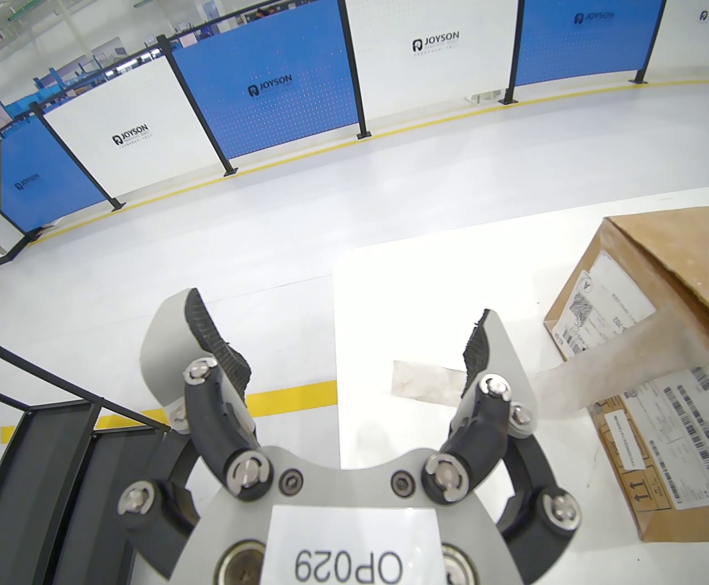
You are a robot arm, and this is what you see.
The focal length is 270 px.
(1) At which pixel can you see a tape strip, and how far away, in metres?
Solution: column 426, row 379, 0.33 m
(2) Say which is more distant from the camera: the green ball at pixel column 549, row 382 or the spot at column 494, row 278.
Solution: can't see any green ball
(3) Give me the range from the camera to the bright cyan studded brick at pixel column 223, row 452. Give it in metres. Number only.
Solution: not found
